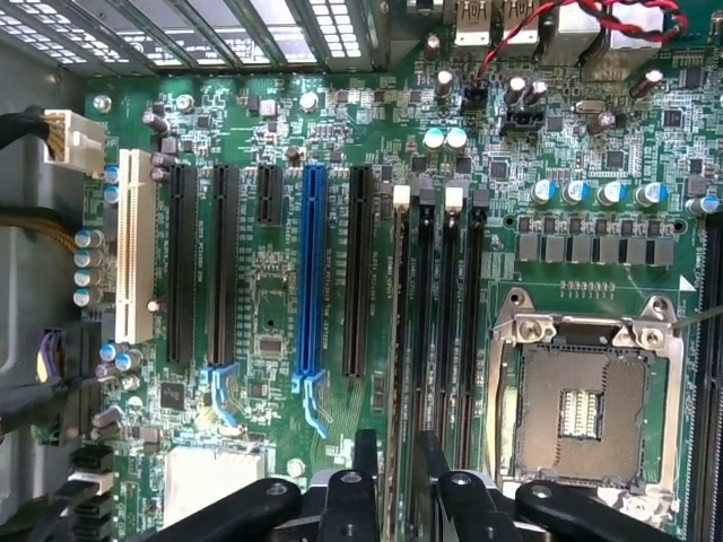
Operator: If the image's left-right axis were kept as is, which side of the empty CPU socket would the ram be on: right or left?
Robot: left
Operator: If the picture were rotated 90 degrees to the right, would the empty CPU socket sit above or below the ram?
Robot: below
